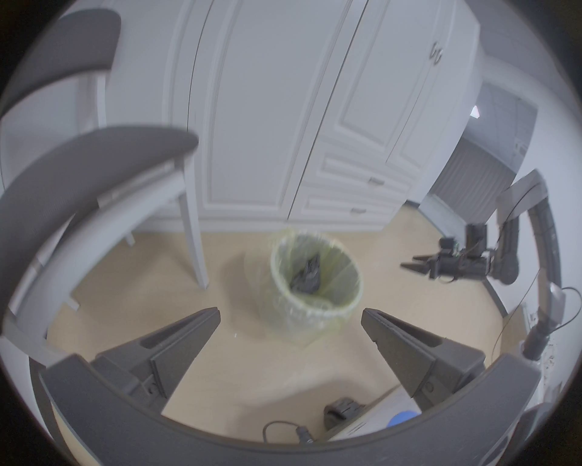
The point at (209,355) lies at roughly 32.1 cm from the camera.
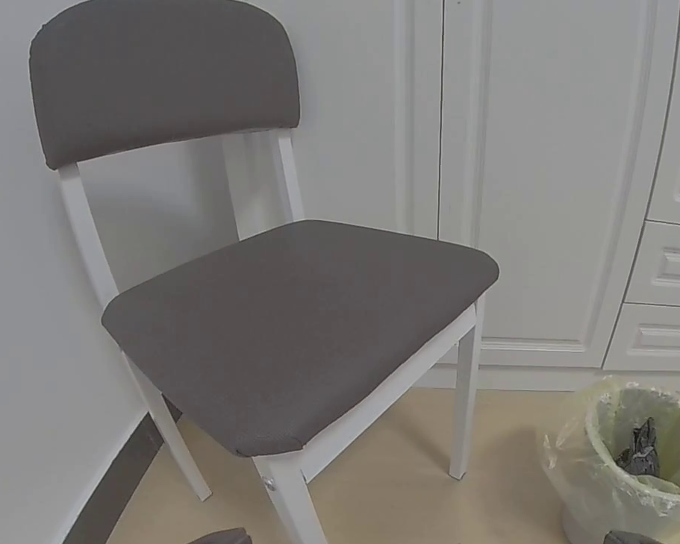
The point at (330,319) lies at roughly 35.9 cm from the camera.
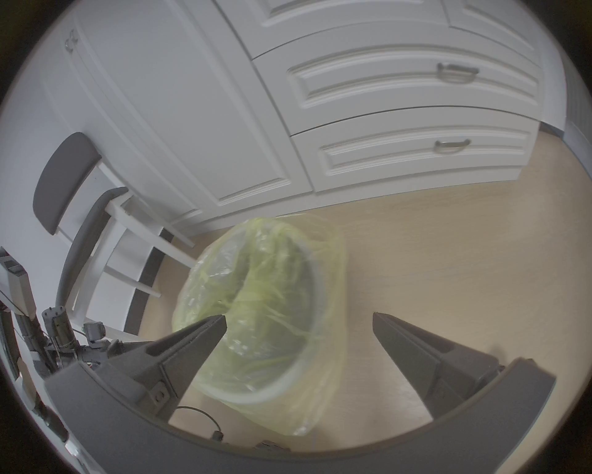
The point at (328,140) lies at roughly 33.1 cm from the camera.
